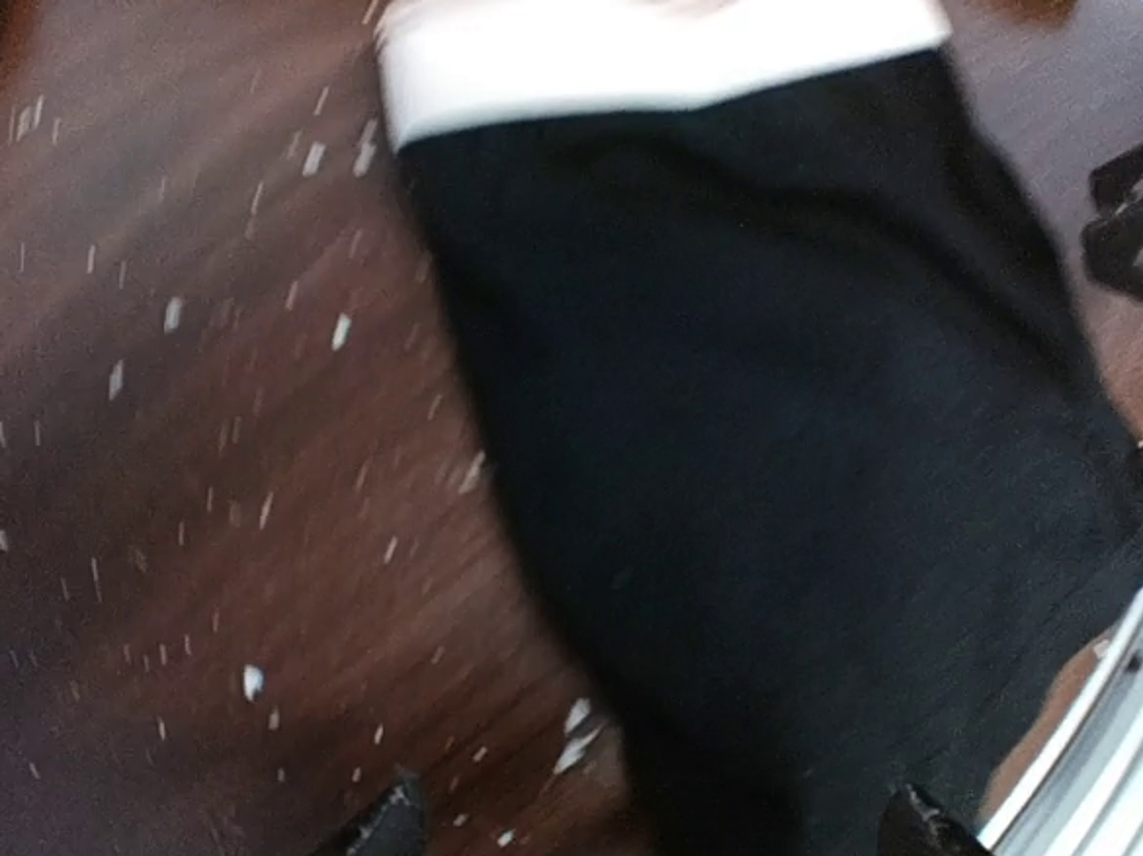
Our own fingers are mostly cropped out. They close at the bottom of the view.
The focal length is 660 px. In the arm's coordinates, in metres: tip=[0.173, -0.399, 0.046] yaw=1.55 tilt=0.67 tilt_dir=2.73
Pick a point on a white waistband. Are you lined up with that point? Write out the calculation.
White waistband: at (465, 63)
Where the gripper would land, going straight down: (604, 772)
Offset right in the image: about -0.038 m
Offset up in the image: about 0.155 m
Image right, in the arm's axes = (cos(yaw), sin(yaw)) = (cos(1.55), sin(1.55)) = (0.021, 1.000)
Image up, in the arm's axes = (-sin(yaw), cos(yaw)) = (-1.000, 0.021)
Move = offset right * image right + offset up * image up = -0.038 * (0.021, 1.000) + 0.155 * (-1.000, 0.021) = (-0.156, -0.035) m
Goal = tip + move = (0.173, -0.399) + (-0.156, -0.035) = (0.017, -0.434) m
Distance to move = sqrt((-0.156)^2 + (-0.035)^2) = 0.160 m
Lined up (within 0.02 m)? 0.160 >= 0.02, so no
